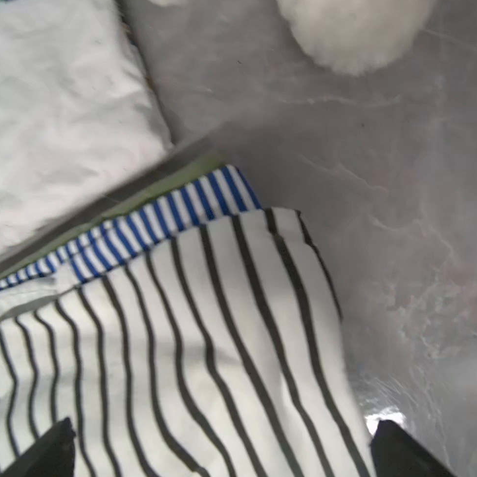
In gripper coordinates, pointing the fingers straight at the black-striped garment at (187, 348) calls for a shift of 0.013 m to the left and 0.032 m down.
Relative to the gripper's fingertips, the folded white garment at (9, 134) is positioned 0.155 m to the left, 0.053 m up and 0.197 m forward.
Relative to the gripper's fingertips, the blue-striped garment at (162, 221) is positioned 0.031 m to the left, 0.015 m up and 0.126 m forward.
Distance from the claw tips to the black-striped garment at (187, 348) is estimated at 0.081 m.
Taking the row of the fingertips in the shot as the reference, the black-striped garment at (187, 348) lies above it.
